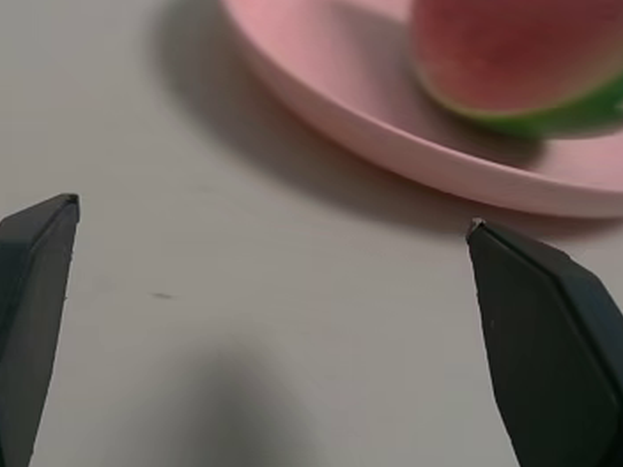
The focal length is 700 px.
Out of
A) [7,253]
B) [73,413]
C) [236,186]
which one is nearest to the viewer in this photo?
[7,253]

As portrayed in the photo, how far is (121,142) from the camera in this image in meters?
0.204

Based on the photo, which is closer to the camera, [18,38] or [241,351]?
[241,351]

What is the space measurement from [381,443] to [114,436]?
5.5 cm

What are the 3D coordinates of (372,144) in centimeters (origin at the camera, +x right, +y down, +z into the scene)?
(1.7, -2.5, 20.0)

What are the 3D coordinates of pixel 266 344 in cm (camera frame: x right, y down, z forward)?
(-1.1, 2.6, 16.4)

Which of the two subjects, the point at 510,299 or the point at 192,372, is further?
the point at 192,372

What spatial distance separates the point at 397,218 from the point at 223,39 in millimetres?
104

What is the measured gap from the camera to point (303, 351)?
164 mm

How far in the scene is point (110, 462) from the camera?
135 mm

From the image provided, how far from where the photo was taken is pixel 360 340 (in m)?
0.170

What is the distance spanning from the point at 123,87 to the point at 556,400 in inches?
6.73

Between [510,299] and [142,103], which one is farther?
[142,103]

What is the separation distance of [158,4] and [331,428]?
0.615 ft

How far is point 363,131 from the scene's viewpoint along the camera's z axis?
19.7cm

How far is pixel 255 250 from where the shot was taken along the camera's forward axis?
185mm

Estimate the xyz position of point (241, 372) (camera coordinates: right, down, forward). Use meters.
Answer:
(-0.016, 0.031, 0.156)

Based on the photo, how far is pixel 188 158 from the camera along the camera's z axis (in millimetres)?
206

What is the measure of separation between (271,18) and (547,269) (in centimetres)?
17.2

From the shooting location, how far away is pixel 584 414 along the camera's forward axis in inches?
3.67

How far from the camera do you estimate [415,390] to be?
0.162 m

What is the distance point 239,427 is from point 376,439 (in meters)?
0.029

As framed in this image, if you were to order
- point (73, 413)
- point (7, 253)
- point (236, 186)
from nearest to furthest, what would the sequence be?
point (7, 253)
point (73, 413)
point (236, 186)
